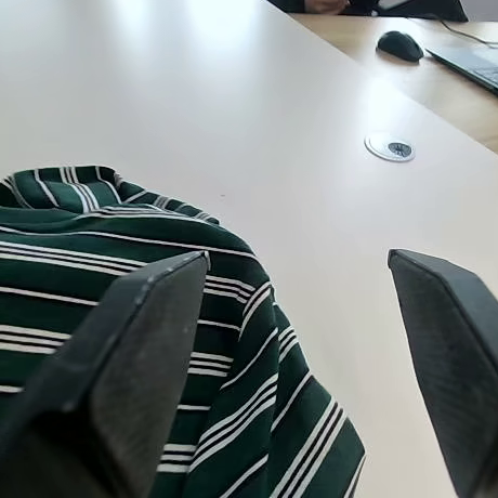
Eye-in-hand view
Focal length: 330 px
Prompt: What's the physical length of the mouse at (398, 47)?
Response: I'd say 88 mm.

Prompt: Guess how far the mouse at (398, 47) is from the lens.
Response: Around 611 mm.

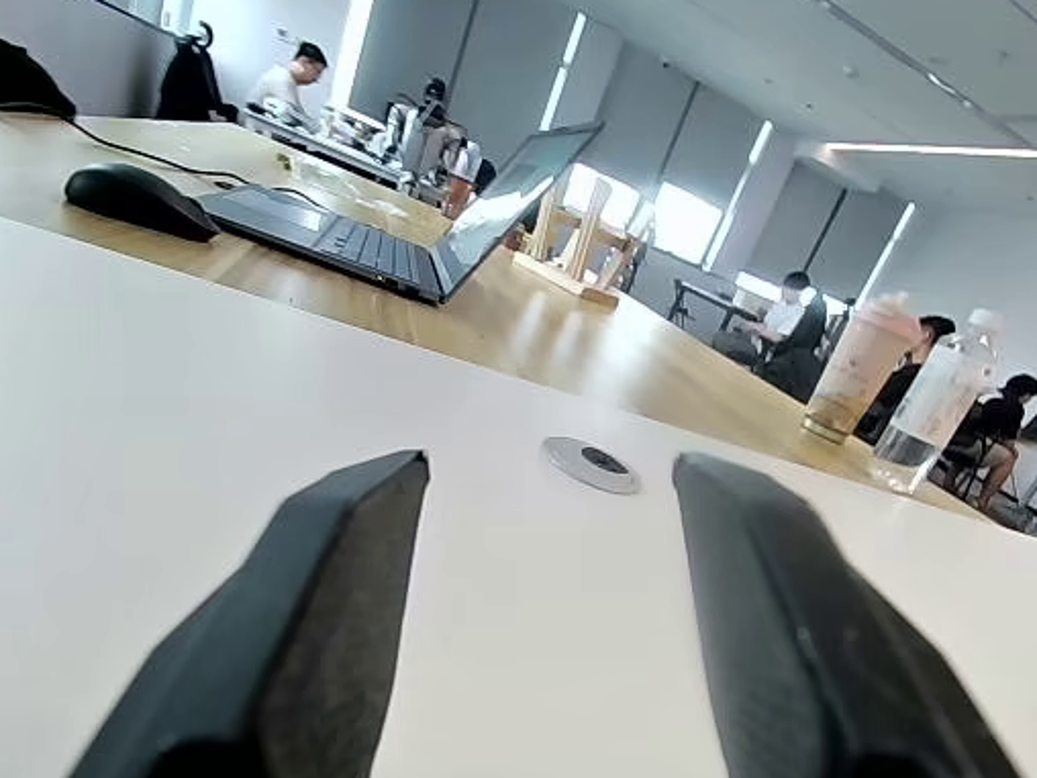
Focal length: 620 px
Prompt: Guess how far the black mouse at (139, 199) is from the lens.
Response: Around 419 mm.

